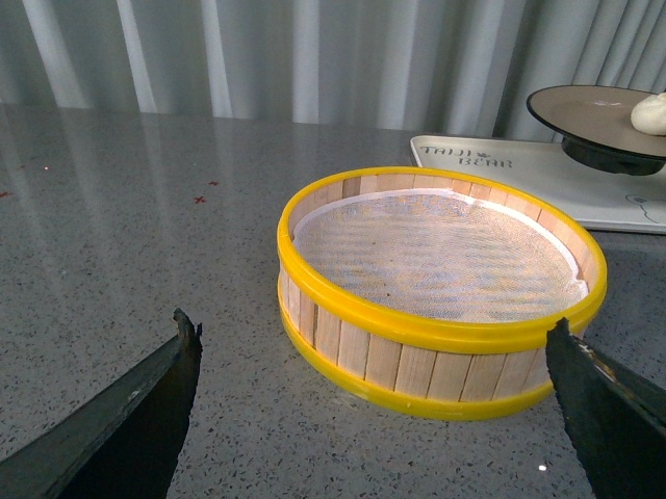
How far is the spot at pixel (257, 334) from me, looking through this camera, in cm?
approximately 28.5 centimeters
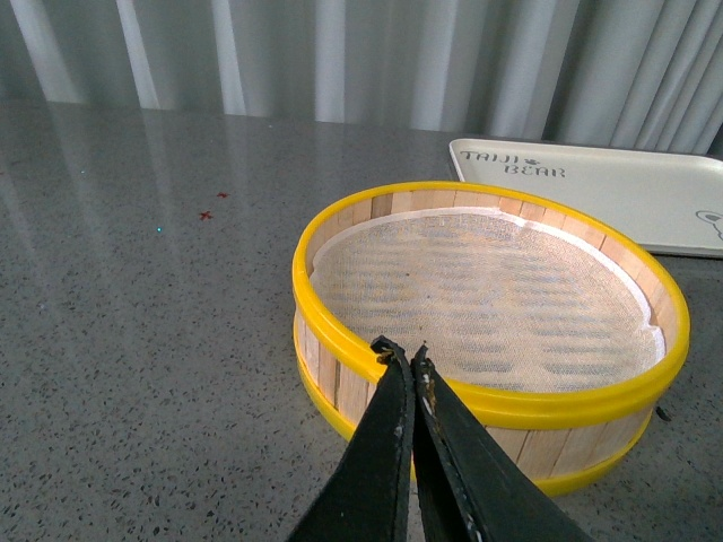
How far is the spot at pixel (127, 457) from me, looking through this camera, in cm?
approximately 21.7 centimeters
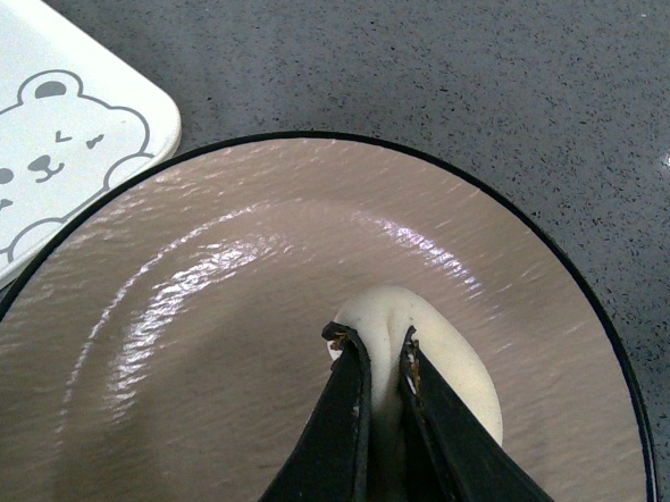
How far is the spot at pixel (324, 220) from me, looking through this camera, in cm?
approximately 19.3 centimeters
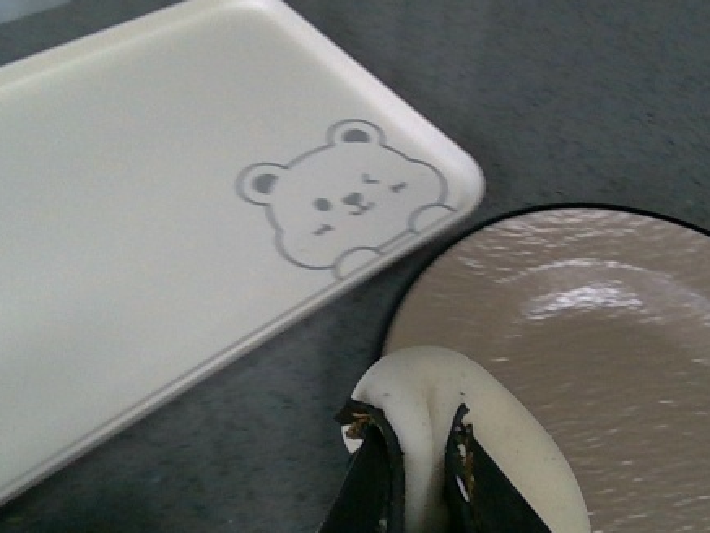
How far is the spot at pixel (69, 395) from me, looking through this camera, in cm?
approximately 29.4 centimeters
